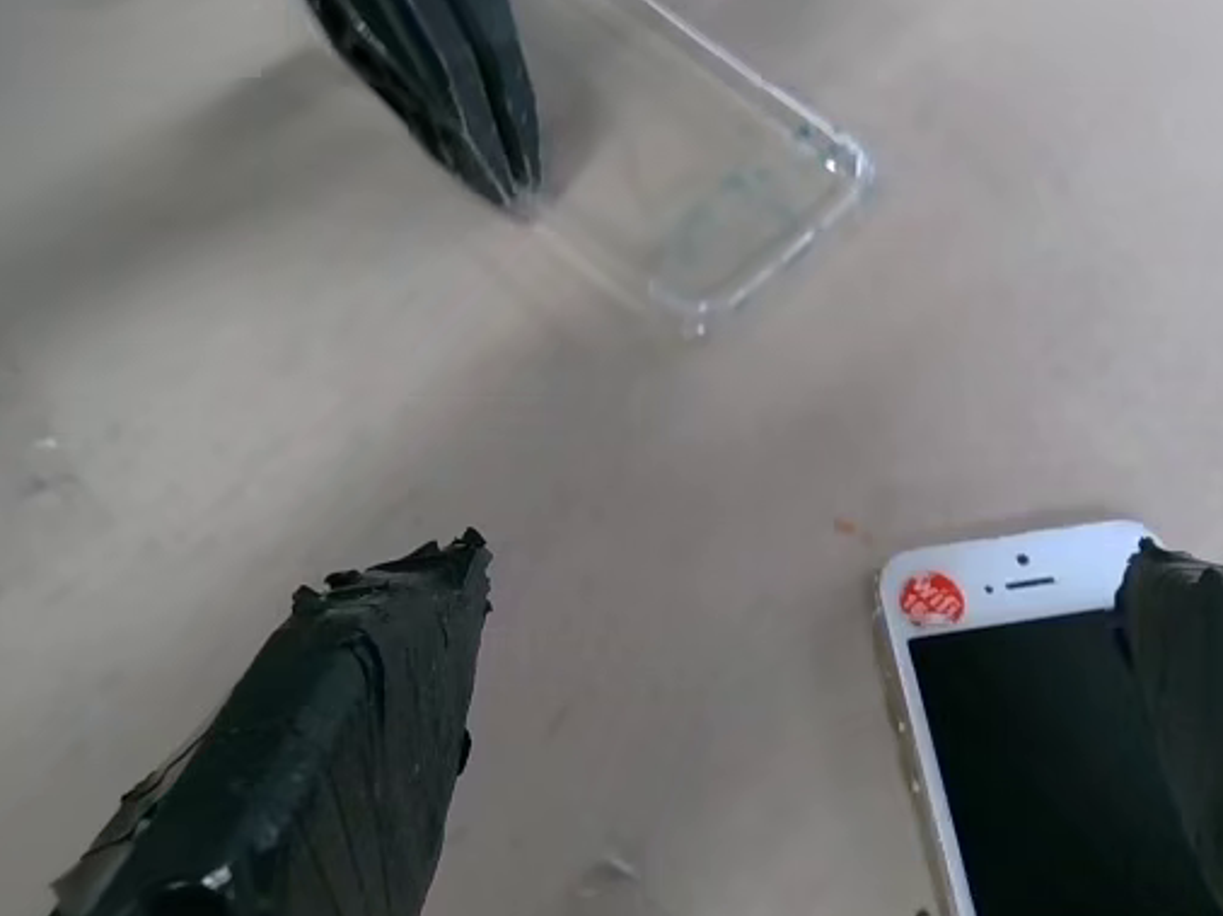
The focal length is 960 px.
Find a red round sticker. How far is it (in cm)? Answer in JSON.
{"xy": [929, 598], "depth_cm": 16.9}
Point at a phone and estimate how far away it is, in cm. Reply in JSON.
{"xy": [984, 670], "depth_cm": 16.4}
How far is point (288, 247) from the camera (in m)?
0.190
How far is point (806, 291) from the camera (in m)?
0.194
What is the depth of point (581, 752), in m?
0.155
